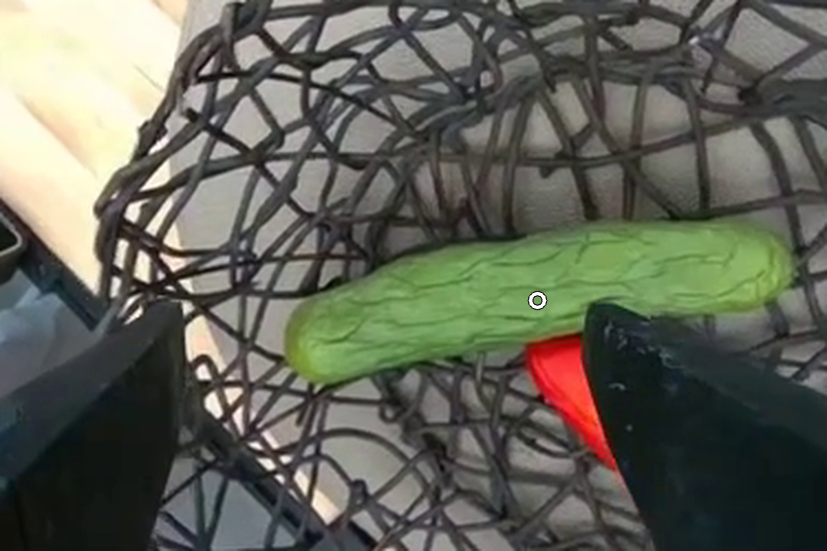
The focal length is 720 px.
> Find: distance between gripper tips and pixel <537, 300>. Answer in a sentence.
The separation between the fingertips and pixel <537, 300> measures 130 millimetres.
